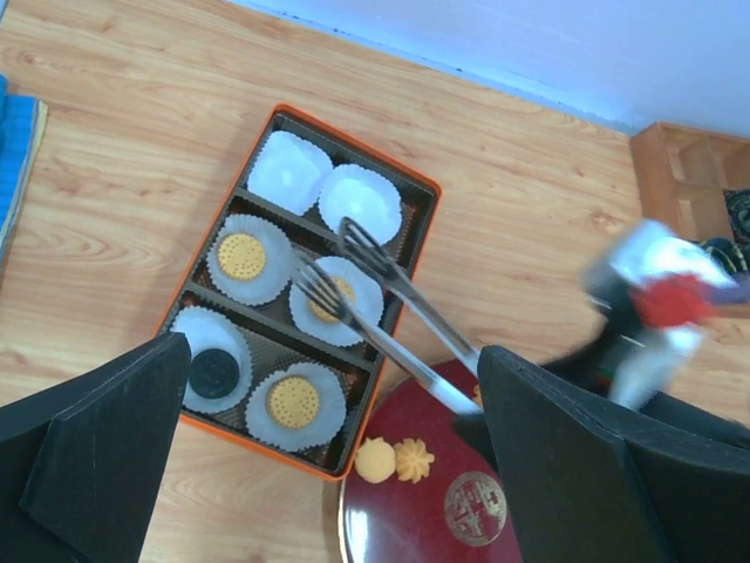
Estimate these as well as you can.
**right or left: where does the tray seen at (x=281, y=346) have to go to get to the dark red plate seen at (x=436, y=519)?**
Right.

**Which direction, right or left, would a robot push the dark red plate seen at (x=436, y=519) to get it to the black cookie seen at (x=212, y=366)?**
Left.

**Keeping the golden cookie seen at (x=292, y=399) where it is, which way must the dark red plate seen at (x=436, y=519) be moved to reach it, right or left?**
Left.

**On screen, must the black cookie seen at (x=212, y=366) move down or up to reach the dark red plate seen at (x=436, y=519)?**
Down.

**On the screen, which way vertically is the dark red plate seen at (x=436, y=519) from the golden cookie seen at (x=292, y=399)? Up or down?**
Down.

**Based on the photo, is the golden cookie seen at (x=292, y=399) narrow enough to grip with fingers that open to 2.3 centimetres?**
No.

